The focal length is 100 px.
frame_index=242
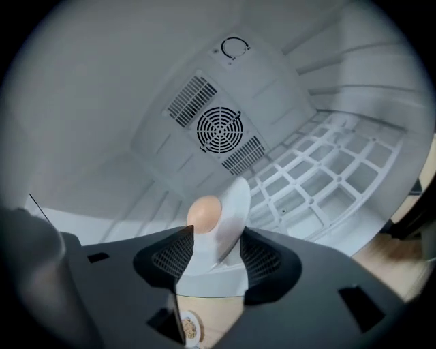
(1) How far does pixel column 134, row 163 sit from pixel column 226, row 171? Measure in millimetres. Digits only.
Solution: 208
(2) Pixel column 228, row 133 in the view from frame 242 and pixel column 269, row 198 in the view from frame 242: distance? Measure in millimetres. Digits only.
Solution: 204
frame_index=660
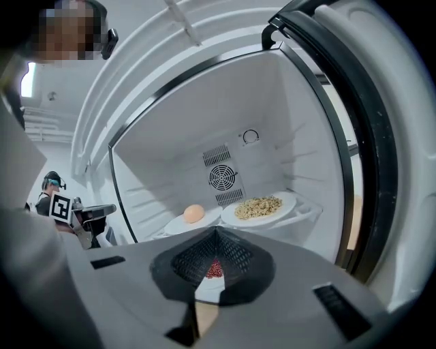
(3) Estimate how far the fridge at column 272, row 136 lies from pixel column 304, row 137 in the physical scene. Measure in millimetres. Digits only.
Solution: 126
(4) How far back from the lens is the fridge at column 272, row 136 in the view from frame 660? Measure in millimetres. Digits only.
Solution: 235
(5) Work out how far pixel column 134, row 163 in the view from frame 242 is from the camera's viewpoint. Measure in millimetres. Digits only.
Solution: 197
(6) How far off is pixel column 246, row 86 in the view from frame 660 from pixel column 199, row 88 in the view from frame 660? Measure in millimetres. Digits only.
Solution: 79
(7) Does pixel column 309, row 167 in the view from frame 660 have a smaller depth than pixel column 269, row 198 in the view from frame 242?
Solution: yes
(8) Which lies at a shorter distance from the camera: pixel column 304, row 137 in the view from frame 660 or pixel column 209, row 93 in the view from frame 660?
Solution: pixel column 304, row 137 in the view from frame 660
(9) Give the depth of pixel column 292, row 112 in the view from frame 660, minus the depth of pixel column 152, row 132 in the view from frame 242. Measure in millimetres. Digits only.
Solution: -55
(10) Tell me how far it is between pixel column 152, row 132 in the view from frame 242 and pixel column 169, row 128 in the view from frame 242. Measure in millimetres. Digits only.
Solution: 40
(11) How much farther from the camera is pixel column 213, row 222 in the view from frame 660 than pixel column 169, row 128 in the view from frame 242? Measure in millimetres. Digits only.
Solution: 32
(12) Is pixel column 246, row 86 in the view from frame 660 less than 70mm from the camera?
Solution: no
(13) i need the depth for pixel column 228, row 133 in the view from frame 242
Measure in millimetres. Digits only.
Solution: 177
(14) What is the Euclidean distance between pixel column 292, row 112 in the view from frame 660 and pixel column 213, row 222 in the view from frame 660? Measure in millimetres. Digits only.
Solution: 243
